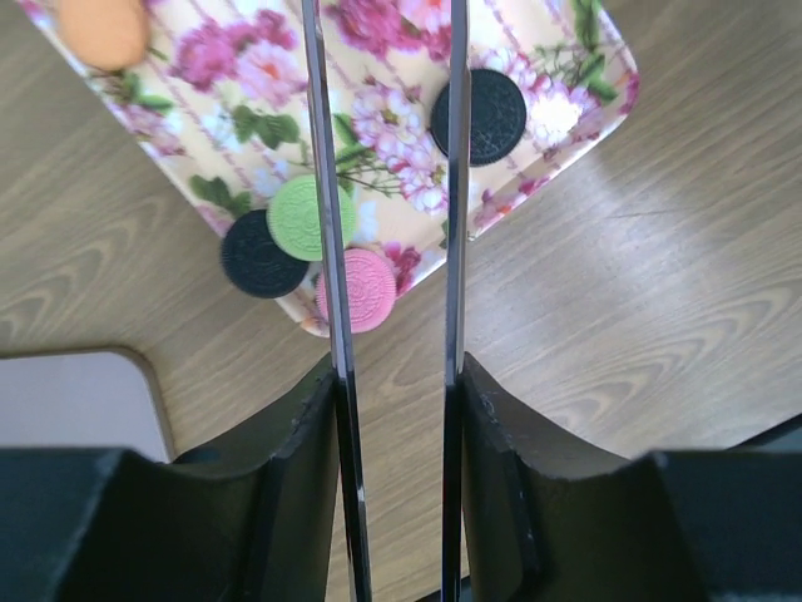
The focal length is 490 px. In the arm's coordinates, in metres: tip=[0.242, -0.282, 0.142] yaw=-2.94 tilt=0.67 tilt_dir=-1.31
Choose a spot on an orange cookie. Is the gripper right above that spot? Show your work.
Orange cookie: pixel (107, 31)
Where the gripper would land: (413, 287)
Offset right in the picture ≈ -0.147 m
Offset up in the picture ≈ 0.131 m
Picture right, in the arm's axes = (cos(yaw), sin(yaw)) = (cos(-2.94), sin(-2.94)) = (-0.980, -0.200)
Picture up, in the arm's axes = (-sin(yaw), cos(yaw)) = (0.200, -0.980)
Move = offset right × picture right + offset up × picture up = -0.147 × (-0.980, -0.200) + 0.131 × (0.200, -0.980) = (0.170, -0.099) m
New position = tip + move = (0.242, -0.282) + (0.170, -0.099) = (0.412, -0.381) m
Length of the move = √(0.170² + (-0.099)²) = 0.197 m
Lined up (within 0.02 m)? 0.197 ≥ 0.02, so no
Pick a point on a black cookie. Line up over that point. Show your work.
Black cookie: pixel (257, 266)
Where the gripper would land: (413, 287)
Offset right in the picture ≈ -0.079 m
Offset up in the picture ≈ 0.016 m
Picture right, in the arm's axes = (cos(yaw), sin(yaw)) = (cos(-2.94), sin(-2.94)) = (-0.980, -0.200)
Picture up, in the arm's axes = (-sin(yaw), cos(yaw)) = (0.200, -0.980)
Move = offset right × picture right + offset up × picture up = -0.079 × (-0.980, -0.200) + 0.016 × (0.200, -0.980) = (0.081, 0.000) m
New position = tip + move = (0.242, -0.282) + (0.081, 0.000) = (0.323, -0.282) m
Length of the move = √(0.081² + 0.000²) = 0.081 m
Lined up already (within 0.02 m)? 0.081 ≥ 0.02, so no
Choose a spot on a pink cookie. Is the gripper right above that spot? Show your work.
Pink cookie: pixel (369, 272)
Where the gripper would land: (413, 287)
Offset right in the picture ≈ -0.023 m
Offset up in the picture ≈ 0.012 m
Picture right, in the arm's axes = (cos(yaw), sin(yaw)) = (cos(-2.94), sin(-2.94)) = (-0.980, -0.200)
Picture up, in the arm's axes = (-sin(yaw), cos(yaw)) = (0.200, -0.980)
Move = offset right × picture right + offset up × picture up = -0.023 × (-0.980, -0.200) + 0.012 × (0.200, -0.980) = (0.025, -0.007) m
New position = tip + move = (0.242, -0.282) + (0.025, -0.007) = (0.267, -0.289) m
Length of the move = √(0.025² + (-0.007)²) = 0.026 m
Lined up (within 0.02 m)? 0.026 ≥ 0.02, so no
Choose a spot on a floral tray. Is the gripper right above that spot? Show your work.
Floral tray: pixel (213, 105)
Where the gripper would land: (413, 287)
Offset right in the picture ≈ -0.104 m
Offset up in the picture ≈ 0.099 m
Picture right, in the arm's axes = (cos(yaw), sin(yaw)) = (cos(-2.94), sin(-2.94)) = (-0.980, -0.200)
Picture up, in the arm's axes = (-sin(yaw), cos(yaw)) = (0.200, -0.980)
Move = offset right × picture right + offset up × picture up = -0.104 × (-0.980, -0.200) + 0.099 × (0.200, -0.980) = (0.122, -0.076) m
New position = tip + move = (0.242, -0.282) + (0.122, -0.076) = (0.364, -0.358) m
Length of the move = √(0.122² + (-0.076)²) = 0.144 m
Lined up (within 0.02 m)? 0.144 ≥ 0.02, so no
